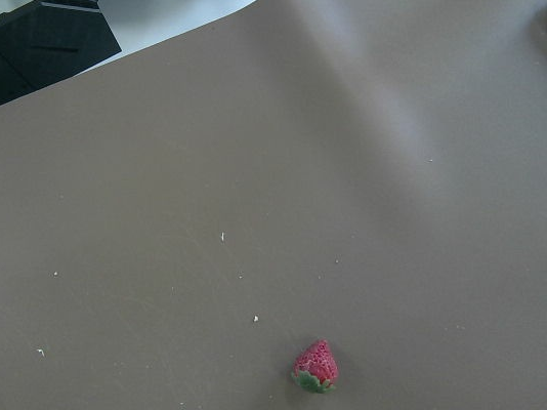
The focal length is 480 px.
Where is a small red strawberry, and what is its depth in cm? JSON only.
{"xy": [316, 368], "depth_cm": 34.0}
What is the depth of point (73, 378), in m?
0.378
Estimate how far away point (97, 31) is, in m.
0.497
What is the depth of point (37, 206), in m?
0.425
